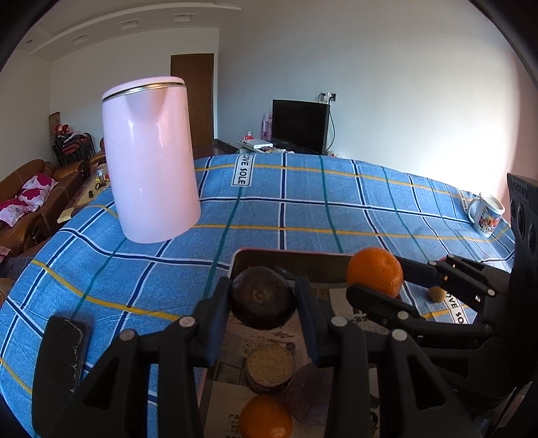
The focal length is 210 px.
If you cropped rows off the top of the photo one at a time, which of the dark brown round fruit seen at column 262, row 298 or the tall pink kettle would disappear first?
The tall pink kettle
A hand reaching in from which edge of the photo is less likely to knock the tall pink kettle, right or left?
Right
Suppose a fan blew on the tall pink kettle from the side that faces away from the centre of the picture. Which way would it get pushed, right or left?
Right
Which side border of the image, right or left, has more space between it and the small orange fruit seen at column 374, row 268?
Left
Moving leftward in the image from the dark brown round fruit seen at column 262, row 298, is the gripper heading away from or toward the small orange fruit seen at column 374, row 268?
Away from
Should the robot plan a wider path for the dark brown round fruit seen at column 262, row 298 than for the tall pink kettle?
No
